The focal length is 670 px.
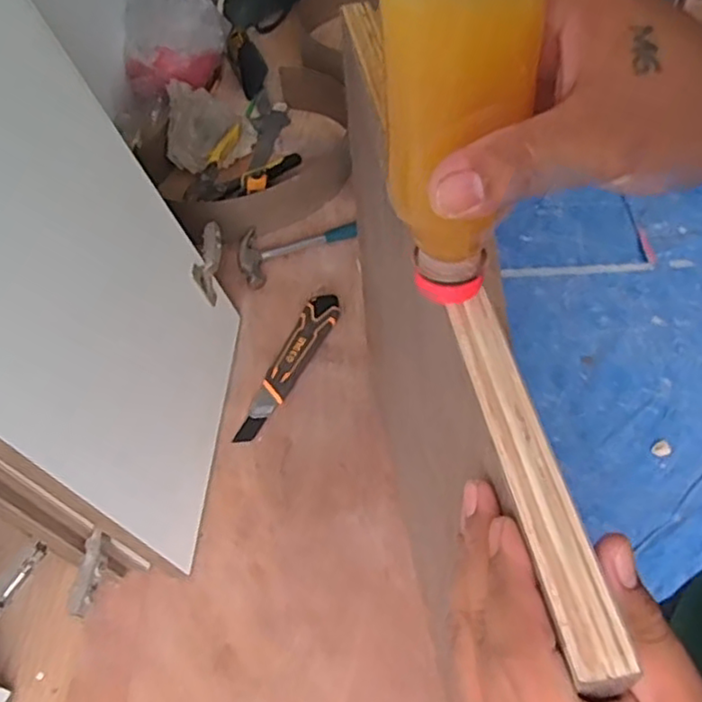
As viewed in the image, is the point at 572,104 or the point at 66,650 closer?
the point at 572,104

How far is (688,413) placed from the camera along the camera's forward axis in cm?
148.4

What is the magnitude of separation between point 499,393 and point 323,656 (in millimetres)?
470

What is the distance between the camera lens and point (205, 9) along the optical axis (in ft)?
3.58

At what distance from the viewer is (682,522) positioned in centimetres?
135.8

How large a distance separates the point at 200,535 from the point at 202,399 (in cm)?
15.9

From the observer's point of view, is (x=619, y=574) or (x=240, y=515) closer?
(x=619, y=574)

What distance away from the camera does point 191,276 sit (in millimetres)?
775

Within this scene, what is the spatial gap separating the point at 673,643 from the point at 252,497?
0.55 meters

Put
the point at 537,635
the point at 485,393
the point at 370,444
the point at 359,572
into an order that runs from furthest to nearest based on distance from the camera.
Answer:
the point at 370,444 → the point at 359,572 → the point at 485,393 → the point at 537,635

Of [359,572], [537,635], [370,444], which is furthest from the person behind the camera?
[370,444]

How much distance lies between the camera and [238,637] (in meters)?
0.65

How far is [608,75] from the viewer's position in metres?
0.22

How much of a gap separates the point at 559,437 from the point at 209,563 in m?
0.98

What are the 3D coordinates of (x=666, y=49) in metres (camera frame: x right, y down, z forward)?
(0.101, -0.097, 0.213)

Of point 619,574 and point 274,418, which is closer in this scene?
point 619,574

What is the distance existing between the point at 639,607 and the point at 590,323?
4.815 feet

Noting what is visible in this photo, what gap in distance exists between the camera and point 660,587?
1.31m

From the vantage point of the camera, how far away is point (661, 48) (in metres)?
0.21

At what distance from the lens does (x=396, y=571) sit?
0.70m

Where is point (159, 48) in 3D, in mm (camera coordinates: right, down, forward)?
(-320, -507, 1094)

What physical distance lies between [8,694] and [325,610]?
30.3 cm

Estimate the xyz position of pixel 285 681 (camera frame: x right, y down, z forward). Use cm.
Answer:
(-6.1, 30.5, 62.7)
